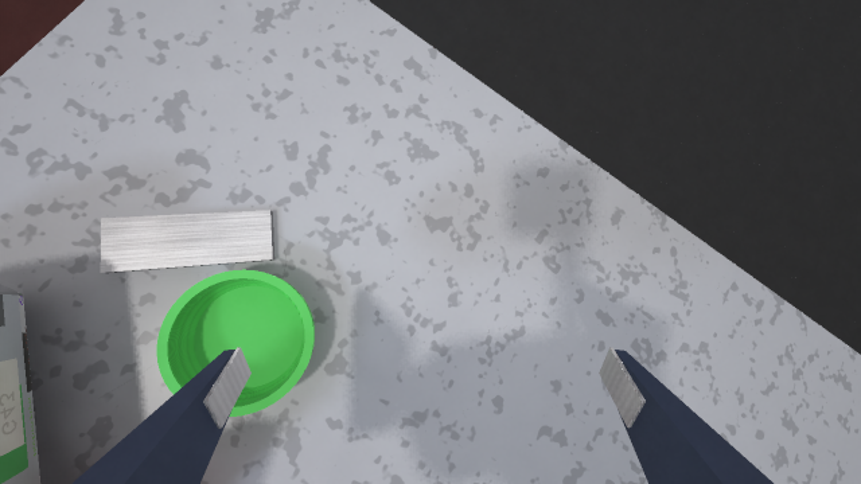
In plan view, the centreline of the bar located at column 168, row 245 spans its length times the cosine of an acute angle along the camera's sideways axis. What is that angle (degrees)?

around 6°

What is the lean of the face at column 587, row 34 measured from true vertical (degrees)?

around 90°

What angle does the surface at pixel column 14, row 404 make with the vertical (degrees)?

around 12°

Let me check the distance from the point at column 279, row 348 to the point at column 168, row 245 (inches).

around 2.7 inches

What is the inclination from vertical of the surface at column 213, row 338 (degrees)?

around 90°

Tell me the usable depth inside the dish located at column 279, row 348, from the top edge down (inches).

around 0.6 inches

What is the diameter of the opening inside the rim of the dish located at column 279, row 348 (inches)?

around 2.1 inches

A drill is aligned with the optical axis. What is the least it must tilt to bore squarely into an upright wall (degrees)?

around 76°

